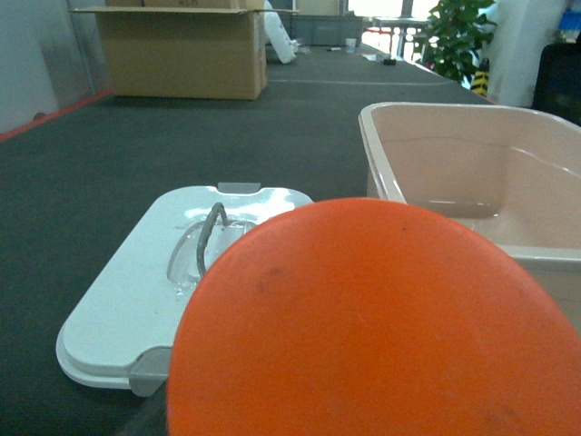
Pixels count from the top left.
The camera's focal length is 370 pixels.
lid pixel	(128, 301)
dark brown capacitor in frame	No
